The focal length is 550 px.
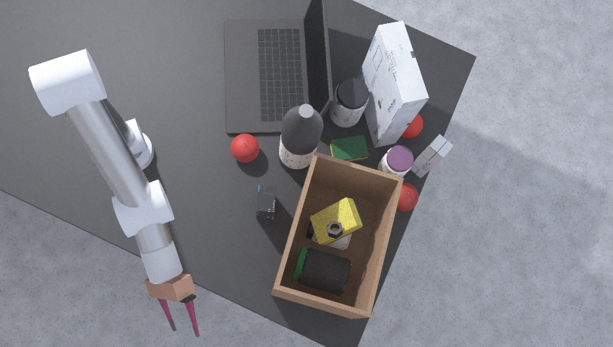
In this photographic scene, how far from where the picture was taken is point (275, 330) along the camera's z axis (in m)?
1.924

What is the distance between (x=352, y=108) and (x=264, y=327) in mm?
961

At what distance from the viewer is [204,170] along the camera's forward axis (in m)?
1.367

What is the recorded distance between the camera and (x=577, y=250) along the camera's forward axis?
6.887 ft

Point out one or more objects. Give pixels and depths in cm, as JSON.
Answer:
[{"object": "jar", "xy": [348, 102], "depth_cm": 130.5}, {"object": "sponge", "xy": [337, 214], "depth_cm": 121.9}, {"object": "box", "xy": [431, 155], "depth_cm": 127.3}]

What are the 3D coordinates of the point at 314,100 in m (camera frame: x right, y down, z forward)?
(0.019, -0.183, 1.366)

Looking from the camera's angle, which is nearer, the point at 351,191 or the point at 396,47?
the point at 396,47

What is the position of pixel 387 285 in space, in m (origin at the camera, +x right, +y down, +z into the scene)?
(0.296, 0.407, 2.001)

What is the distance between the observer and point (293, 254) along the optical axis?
1327mm

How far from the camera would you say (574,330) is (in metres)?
2.016

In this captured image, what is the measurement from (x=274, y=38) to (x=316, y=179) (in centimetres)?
41.4

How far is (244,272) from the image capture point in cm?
130.8

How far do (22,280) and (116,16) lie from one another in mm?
1018

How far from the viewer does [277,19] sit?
1485 millimetres

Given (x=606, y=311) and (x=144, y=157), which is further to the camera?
(x=606, y=311)

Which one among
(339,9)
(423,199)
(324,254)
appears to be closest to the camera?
(324,254)

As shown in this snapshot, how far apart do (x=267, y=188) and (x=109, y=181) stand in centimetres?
44.1

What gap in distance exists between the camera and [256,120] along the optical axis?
1.402 m
